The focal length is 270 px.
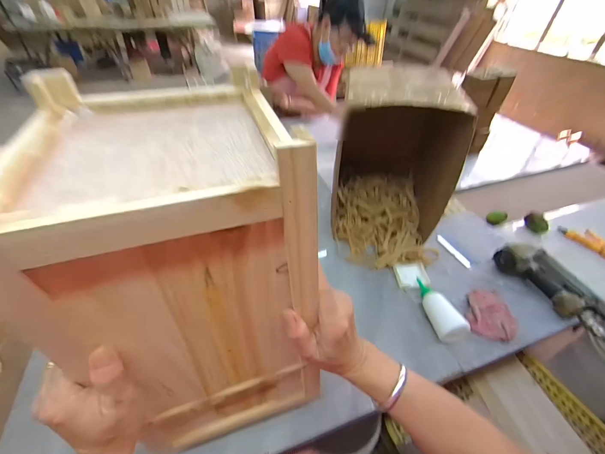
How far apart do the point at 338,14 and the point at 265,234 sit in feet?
4.123

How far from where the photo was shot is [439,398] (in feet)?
1.028

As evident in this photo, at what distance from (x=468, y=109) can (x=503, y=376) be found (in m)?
0.892

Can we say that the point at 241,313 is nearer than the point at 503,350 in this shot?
Yes

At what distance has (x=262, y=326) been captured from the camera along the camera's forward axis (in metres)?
0.299

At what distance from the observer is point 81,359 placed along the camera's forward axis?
226 mm

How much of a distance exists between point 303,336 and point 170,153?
0.715 feet

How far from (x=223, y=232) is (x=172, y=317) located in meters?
0.100

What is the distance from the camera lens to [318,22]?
1.153 metres

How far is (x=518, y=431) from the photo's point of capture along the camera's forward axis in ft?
2.434

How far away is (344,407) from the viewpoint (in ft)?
1.582

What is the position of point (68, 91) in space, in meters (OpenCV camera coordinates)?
(-0.229, -0.132, 0.268)

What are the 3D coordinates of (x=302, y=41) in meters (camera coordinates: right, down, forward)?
(-0.001, -0.776, 1.147)

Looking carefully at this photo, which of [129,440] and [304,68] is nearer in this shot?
[129,440]

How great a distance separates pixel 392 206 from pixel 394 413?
0.582 m

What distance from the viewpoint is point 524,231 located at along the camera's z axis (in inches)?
32.39

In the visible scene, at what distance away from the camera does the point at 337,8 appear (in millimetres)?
1121

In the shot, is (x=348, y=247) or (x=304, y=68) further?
(x=304, y=68)

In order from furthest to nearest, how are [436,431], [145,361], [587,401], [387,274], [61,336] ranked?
[587,401] > [387,274] > [436,431] > [145,361] > [61,336]

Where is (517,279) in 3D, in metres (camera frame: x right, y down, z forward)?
(0.527, 0.130, 0.672)

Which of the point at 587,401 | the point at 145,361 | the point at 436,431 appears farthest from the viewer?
the point at 587,401

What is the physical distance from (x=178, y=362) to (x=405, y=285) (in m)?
0.543

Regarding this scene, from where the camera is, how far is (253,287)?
25.1 cm
